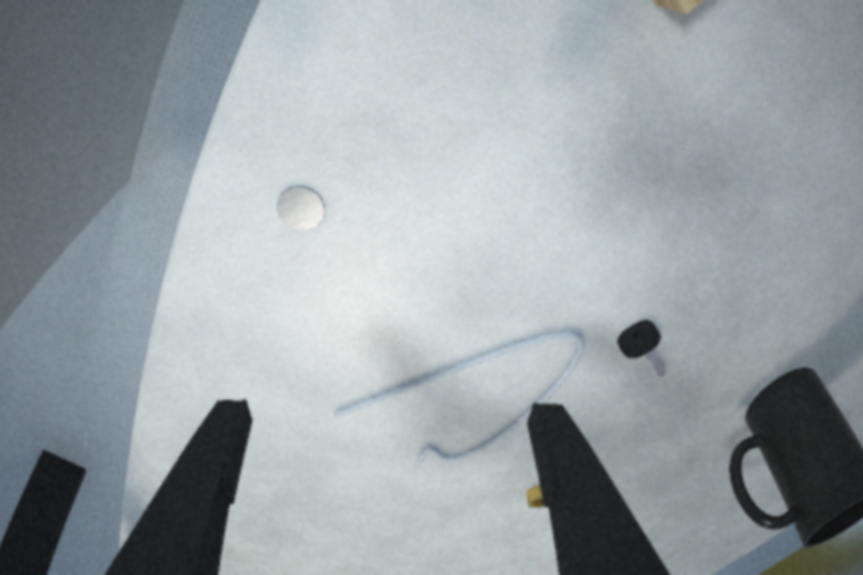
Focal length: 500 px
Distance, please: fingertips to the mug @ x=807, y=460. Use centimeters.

29.8 centimeters

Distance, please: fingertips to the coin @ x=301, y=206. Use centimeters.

10.7 centimeters

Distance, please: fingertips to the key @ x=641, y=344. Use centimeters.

18.2 centimeters

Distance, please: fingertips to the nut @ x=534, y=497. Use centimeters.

25.9 centimeters

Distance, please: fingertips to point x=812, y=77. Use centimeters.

24.4 centimeters

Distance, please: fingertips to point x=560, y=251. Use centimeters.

12.7 centimeters

